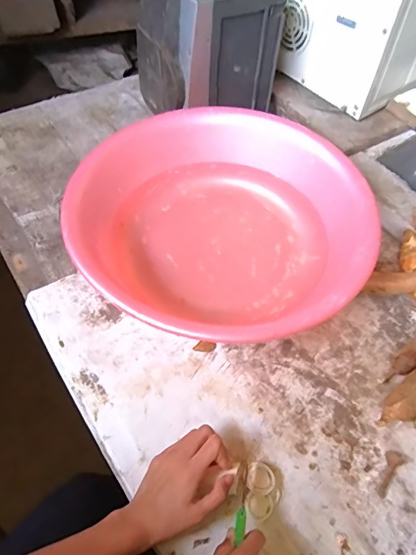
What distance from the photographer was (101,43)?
184.5 centimetres

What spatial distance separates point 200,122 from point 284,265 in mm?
274

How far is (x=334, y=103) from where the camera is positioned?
0.805 meters

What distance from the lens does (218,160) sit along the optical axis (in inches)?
27.47

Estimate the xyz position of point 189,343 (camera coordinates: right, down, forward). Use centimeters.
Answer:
(-2.5, 9.0, 55.1)

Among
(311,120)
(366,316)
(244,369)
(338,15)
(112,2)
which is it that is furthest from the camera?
(112,2)

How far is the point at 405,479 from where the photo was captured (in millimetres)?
464

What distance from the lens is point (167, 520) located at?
38.8 cm

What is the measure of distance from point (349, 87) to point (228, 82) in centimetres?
23.5

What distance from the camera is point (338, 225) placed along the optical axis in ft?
1.900

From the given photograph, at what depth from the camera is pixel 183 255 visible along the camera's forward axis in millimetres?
616

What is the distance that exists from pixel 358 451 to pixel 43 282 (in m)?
0.484

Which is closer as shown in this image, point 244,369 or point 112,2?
point 244,369

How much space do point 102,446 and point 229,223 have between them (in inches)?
14.68

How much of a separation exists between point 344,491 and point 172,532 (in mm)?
198

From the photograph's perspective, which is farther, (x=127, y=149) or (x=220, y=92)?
(x=220, y=92)

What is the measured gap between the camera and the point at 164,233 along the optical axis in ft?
2.084

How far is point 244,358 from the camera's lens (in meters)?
0.542

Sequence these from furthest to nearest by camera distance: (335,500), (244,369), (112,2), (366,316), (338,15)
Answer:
(112,2) > (338,15) > (366,316) > (244,369) > (335,500)

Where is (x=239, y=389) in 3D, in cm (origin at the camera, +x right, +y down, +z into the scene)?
(4.0, 14.2, 51.4)

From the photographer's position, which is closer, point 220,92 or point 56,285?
point 56,285

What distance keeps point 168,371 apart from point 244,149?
1.276 ft

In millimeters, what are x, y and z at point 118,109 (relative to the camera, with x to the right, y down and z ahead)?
(-186, -352, 848)
